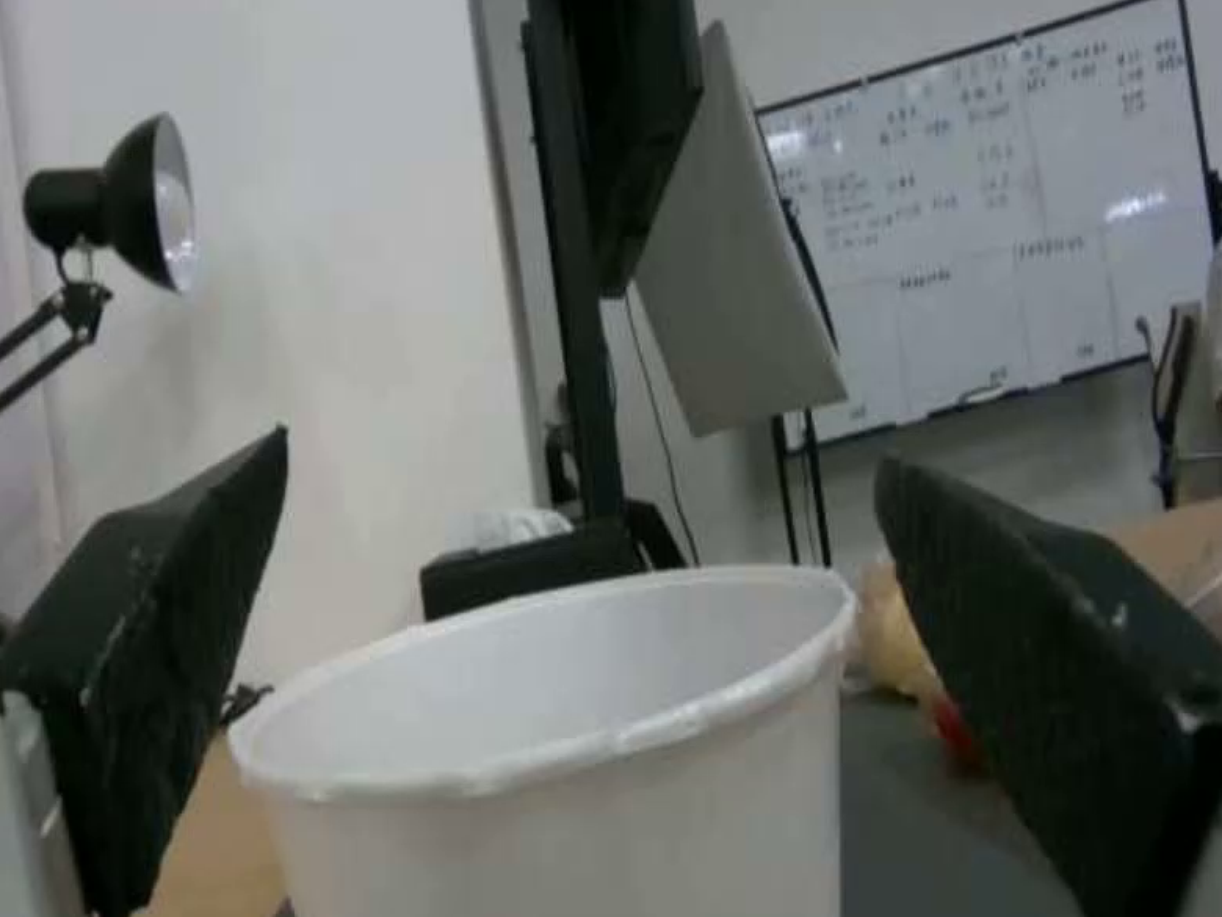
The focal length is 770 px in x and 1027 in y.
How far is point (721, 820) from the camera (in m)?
0.21
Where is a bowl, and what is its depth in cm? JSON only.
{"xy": [569, 787], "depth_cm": 19.3}
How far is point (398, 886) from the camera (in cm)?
20.4
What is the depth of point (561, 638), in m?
0.40
